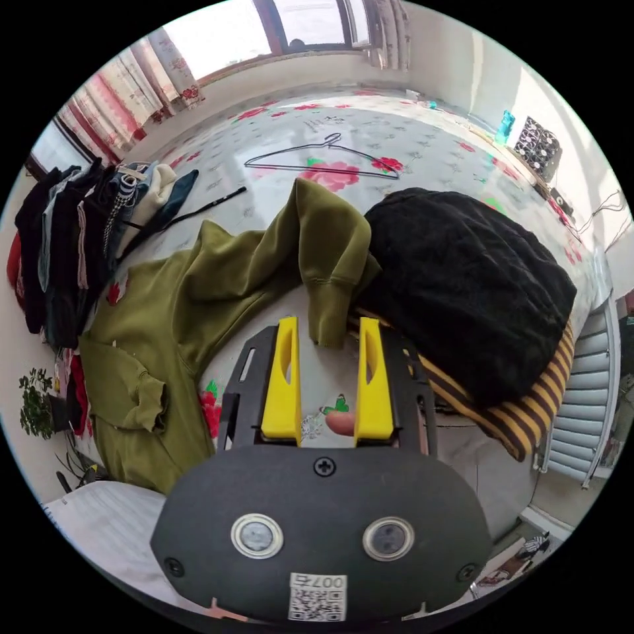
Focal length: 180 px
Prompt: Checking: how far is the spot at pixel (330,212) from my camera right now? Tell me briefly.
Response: 189 mm.

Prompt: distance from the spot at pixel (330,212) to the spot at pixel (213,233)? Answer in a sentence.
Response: It's about 233 mm.

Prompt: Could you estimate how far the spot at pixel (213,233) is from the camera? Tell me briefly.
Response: 287 mm, roughly.

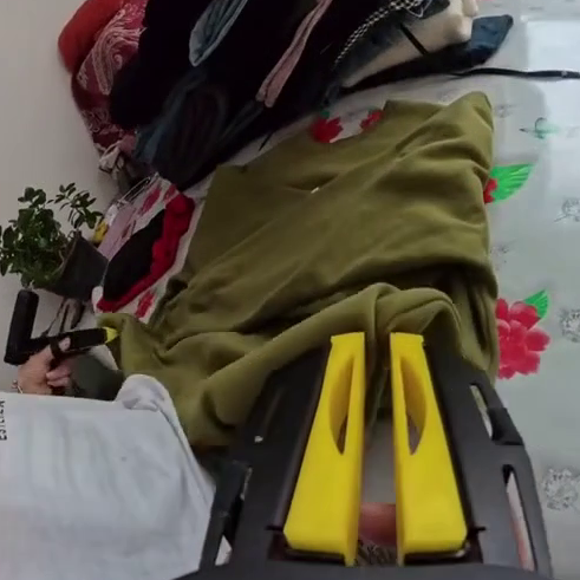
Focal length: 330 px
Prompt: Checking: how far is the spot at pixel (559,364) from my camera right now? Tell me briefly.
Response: 250 mm.

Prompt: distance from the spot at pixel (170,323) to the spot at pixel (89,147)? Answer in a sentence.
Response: It's about 1558 mm.

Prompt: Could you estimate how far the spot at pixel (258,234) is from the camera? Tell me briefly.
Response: 640 mm, roughly.

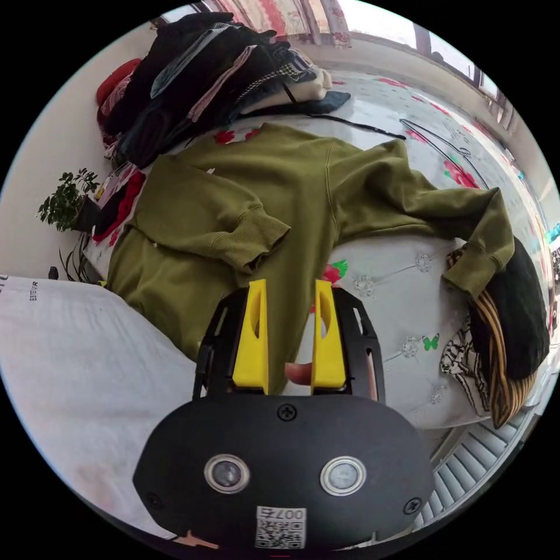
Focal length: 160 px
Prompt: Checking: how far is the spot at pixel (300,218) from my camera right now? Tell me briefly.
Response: 280 mm.

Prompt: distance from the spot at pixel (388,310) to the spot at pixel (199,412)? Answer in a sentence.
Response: It's about 290 mm.

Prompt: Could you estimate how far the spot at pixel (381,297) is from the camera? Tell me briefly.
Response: 246 mm, roughly.

